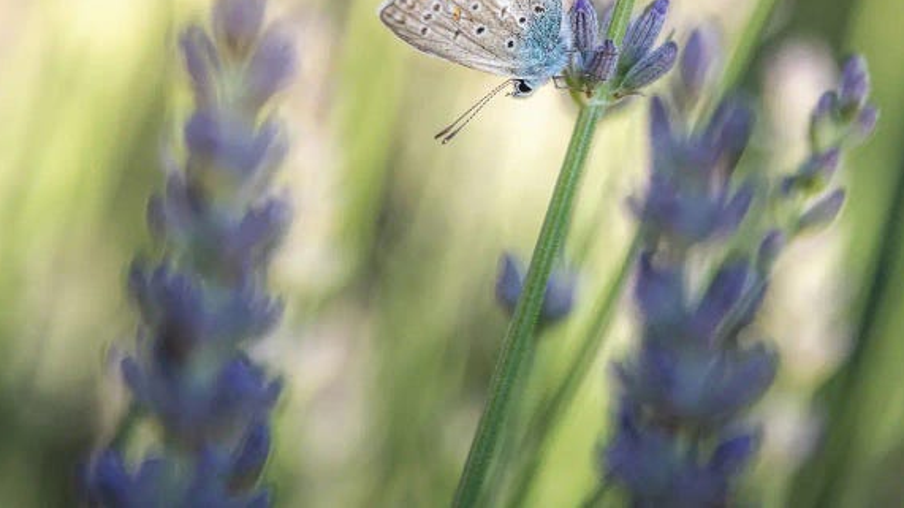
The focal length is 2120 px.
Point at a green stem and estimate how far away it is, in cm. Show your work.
Pixel: (526, 310)
Opposite edges: (463, 507), (596, 105)
Apparent size = sqrt((596 - 463)^2 + (507 - 105)^2) = 423 px
Actual size: about 3.4 cm
Distance from the camera = focal length * actual size / apparent size = 2120 * 3.4 / 423 = 17.0 cm
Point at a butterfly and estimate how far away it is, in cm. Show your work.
Pixel: (488, 11)
Opposite edges: (382, 21), (562, 3)
Apparent size = sqrt((562 - 382)^2 + (21 - 3)^2) = 181 px
Actual size: about 1.7 cm
Distance from the camera = focal length * actual size / apparent size = 2120 * 1.7 / 181 = 19.9 cm
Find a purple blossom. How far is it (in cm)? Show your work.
Pixel: (717, 317)
Opposite edges: (665, 502), (713, 37)
Apparent size = sqrt((713 - 665)^2 + (502 - 37)^2) = 467 px
Actual size: about 4.4 cm
Distance from the camera = focal length * actual size / apparent size = 2120 * 4.4 / 467 = 20.0 cm
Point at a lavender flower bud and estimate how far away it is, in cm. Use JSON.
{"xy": [844, 109], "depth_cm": 19.8}
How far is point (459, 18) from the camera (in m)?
0.20
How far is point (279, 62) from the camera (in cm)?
19.2
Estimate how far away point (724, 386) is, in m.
0.19
